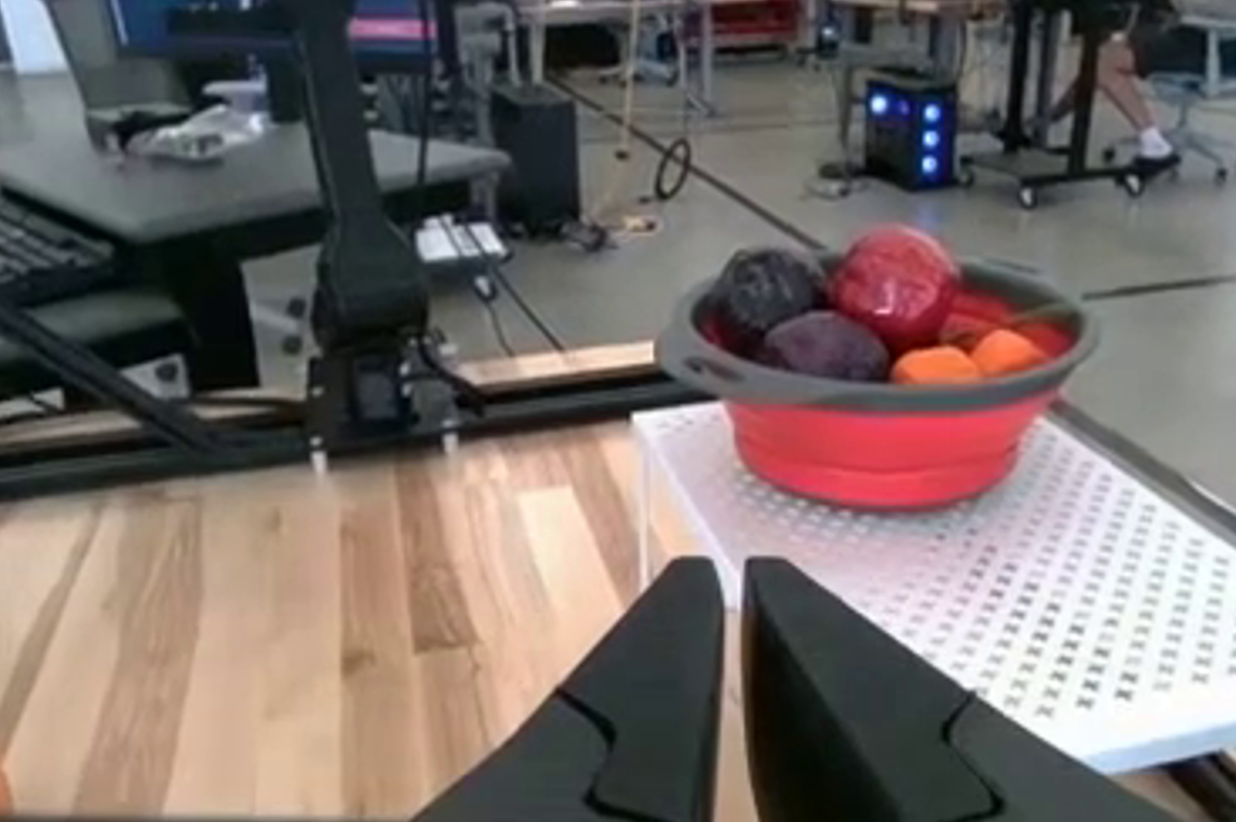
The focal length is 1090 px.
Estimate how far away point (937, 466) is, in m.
0.49
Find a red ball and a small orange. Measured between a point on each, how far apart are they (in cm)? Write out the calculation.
Red ball: at (894, 284), depth ≈ 51.3 cm
Small orange: at (1001, 348), depth ≈ 50.1 cm
Offset across the image ≈ 5.6 cm
Depth offset = 51.3 − 50.1 = 1.2 cm
Total distance = √(offset across the image² + depth offset²) = √(5.6² + 1.2²) = 5.7 cm
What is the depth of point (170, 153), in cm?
133.1
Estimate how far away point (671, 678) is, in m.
0.08
